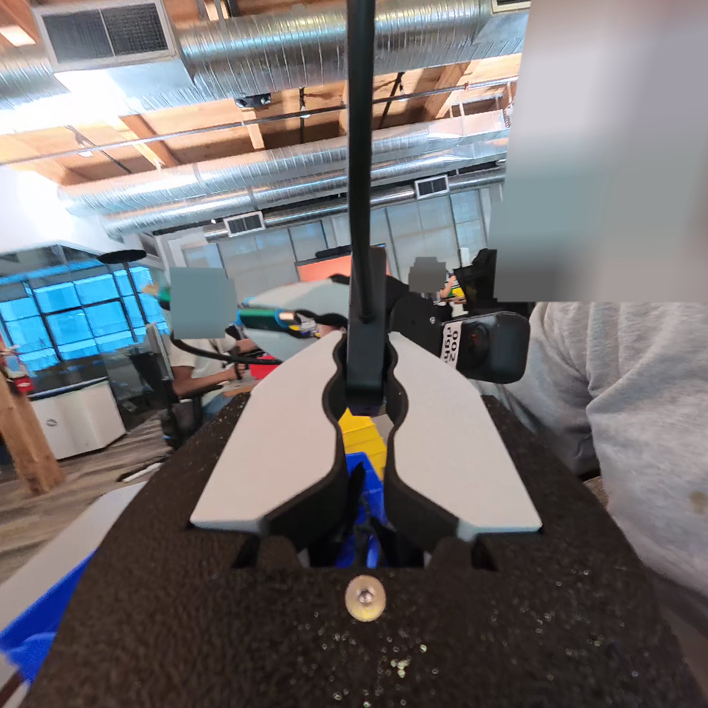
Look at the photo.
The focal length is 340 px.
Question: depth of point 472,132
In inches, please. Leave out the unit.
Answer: 176.4

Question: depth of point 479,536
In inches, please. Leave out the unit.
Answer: 2.4

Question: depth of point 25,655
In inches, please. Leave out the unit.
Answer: 10.2

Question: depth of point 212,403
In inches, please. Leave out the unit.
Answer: 83.3

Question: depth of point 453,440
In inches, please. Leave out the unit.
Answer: 3.1

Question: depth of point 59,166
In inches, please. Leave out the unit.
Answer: 165.8

